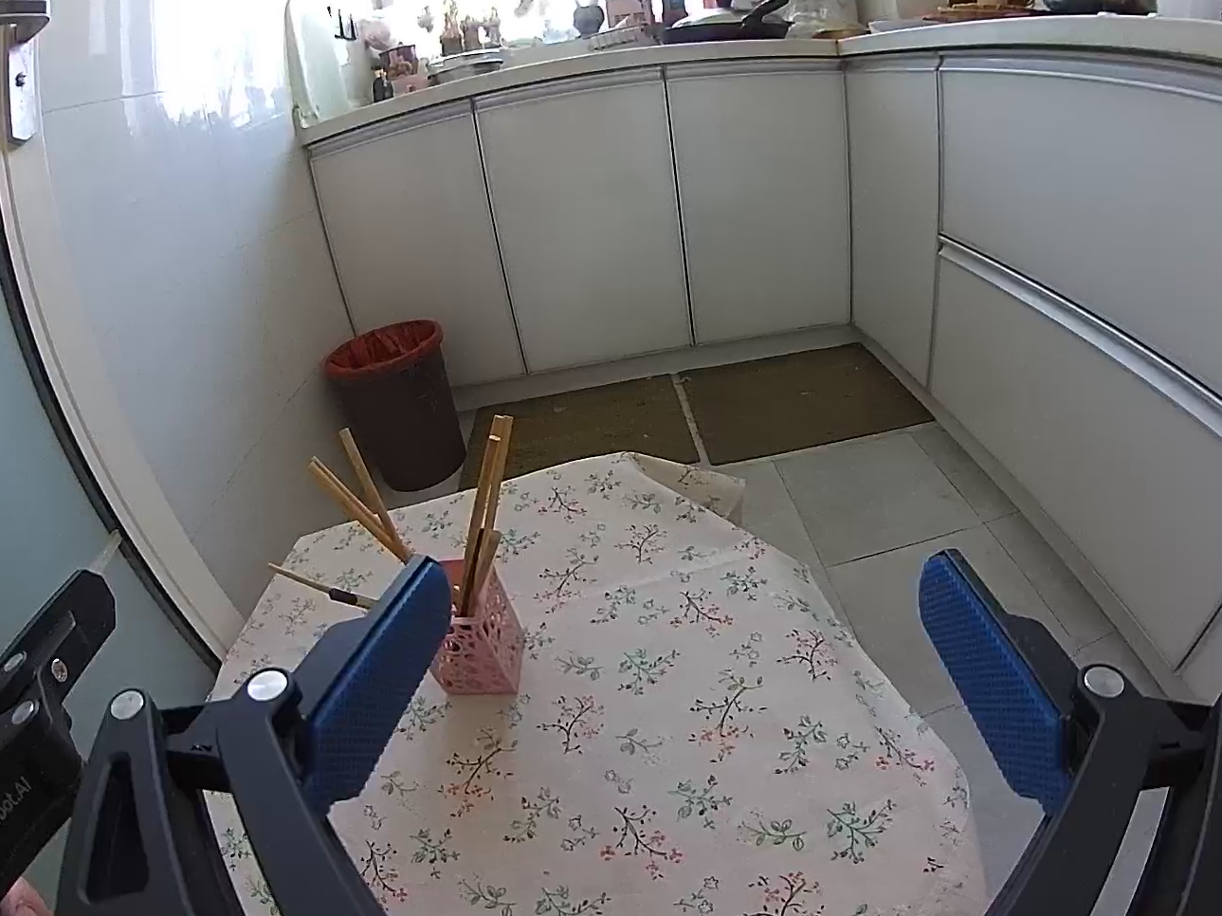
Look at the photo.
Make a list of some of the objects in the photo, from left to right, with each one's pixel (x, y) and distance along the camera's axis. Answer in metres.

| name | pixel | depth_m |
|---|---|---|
| brown trash can | [391, 383] | 1.006 |
| pink plastic basket | [481, 652] | 0.403 |
| wooden chopstick | [494, 453] | 0.415 |
| brown floor mat | [647, 416] | 1.302 |
| brown floor mat | [782, 404] | 1.288 |

